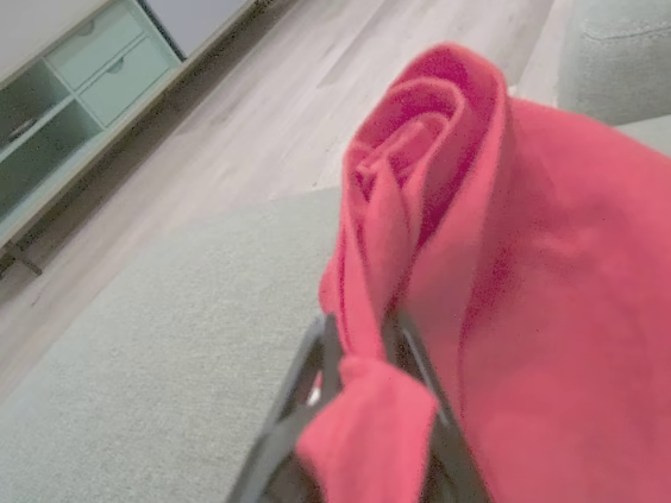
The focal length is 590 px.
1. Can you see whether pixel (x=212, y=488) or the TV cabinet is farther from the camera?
TV cabinet
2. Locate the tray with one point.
Not in the image.
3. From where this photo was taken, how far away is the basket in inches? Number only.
Not in view.
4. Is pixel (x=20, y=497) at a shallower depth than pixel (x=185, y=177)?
Yes.
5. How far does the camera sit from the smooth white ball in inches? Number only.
Can't see any smooth white ball.
